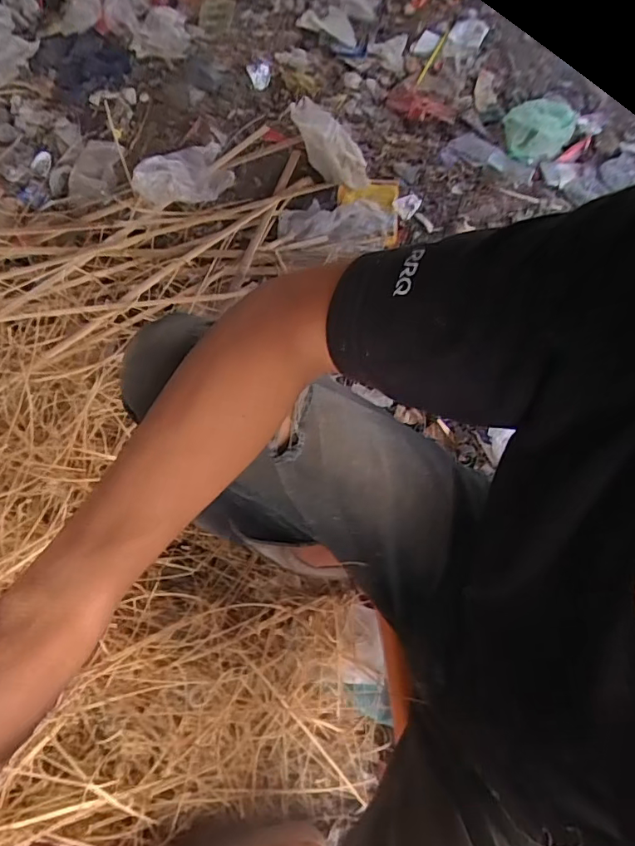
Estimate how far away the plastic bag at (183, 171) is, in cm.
109.6
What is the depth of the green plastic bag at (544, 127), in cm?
118.6
